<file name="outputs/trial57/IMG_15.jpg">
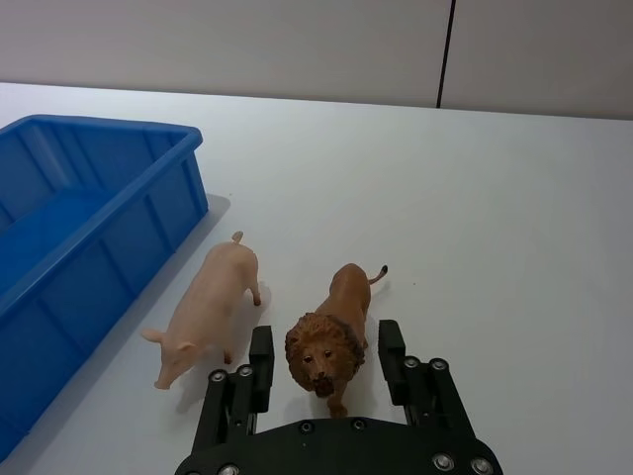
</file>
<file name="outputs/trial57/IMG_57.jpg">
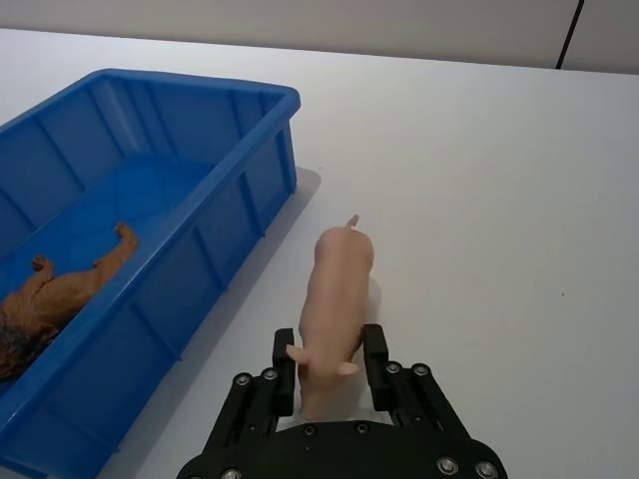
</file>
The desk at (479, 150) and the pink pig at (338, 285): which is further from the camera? Out of the desk at (479, 150) and the pink pig at (338, 285), the one further from the camera is the desk.
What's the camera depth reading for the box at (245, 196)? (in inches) The z-distance from the camera to the box at (245, 196) is 9.0 in.
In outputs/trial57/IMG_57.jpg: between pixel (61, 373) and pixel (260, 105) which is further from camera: Of the two, pixel (61, 373) and pixel (260, 105), the farther is pixel (260, 105).
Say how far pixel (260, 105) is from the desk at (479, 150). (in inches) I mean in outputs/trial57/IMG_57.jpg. The direct distance between pixel (260, 105) and the desk at (479, 150) works out to 6.9 in.
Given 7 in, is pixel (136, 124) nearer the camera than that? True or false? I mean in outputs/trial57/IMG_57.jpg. false
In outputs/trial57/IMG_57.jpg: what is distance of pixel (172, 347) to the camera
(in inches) The distance from the camera to pixel (172, 347) is 7.7 in.
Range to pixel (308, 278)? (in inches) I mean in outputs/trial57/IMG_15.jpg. The photo places pixel (308, 278) at a depth of 10.9 in.
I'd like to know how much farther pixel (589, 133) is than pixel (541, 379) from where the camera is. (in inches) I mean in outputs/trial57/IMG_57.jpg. With pixel (541, 379) set to zero depth, pixel (589, 133) sits at 4.9 in.
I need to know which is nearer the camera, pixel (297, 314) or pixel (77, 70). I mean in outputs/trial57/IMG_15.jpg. Comparing pixel (297, 314) with pixel (77, 70), the nearer to the camera is pixel (297, 314).
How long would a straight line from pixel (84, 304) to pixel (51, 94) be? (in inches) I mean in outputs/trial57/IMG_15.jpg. The distance from pixel (84, 304) to pixel (51, 94) is 20.2 in.
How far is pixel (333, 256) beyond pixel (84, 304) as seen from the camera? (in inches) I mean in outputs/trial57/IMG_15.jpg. From the viewpoint, pixel (333, 256) is farther than pixel (84, 304) by approximately 2.8 in.
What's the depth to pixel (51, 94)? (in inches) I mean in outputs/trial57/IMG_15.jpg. The depth of pixel (51, 94) is 22.8 in.
